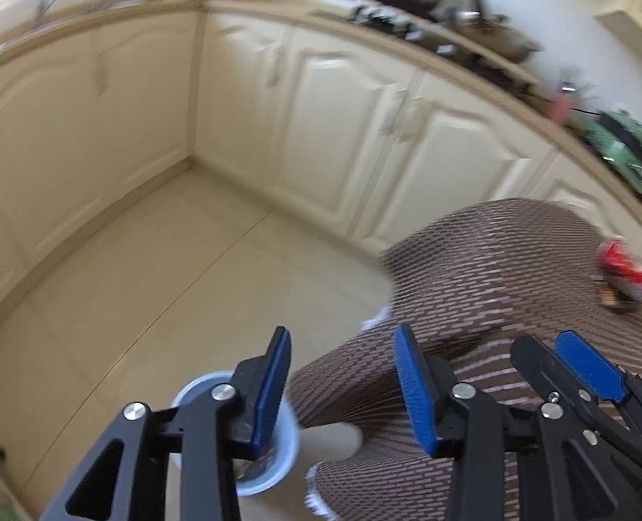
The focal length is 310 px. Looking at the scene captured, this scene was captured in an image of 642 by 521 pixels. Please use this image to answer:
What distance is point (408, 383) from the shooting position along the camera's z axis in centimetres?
9.5

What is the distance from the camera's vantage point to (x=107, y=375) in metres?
0.691

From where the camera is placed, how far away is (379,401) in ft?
1.078

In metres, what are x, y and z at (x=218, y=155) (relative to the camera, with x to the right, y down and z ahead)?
(-0.442, -0.444, 1.204)

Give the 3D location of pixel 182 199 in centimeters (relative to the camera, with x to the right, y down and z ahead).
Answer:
(-60.5, -25.9, 121.2)

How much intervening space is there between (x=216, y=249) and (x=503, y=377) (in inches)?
41.64

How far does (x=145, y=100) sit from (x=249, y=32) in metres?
0.438

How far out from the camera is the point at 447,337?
9.26 inches

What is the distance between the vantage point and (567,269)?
0.892 feet

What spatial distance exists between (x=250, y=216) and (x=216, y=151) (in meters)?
0.325

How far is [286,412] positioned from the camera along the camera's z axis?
1.777ft

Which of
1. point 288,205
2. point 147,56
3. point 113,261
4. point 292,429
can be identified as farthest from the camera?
point 288,205

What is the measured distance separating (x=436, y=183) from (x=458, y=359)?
0.723m

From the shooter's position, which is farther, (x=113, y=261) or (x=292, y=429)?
(x=113, y=261)

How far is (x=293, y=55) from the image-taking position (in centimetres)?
78.6

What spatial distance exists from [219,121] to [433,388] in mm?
1248

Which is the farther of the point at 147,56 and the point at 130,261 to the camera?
the point at 130,261

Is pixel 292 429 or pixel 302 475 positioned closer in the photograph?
pixel 292 429

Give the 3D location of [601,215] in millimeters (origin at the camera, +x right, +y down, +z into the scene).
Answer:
(802, -127, 592)

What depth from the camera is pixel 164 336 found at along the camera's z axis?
0.830 metres

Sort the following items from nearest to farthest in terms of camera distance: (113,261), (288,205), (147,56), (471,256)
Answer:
(471,256), (147,56), (113,261), (288,205)

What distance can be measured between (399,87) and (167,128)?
908 millimetres

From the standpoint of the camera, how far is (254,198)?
4.261 feet
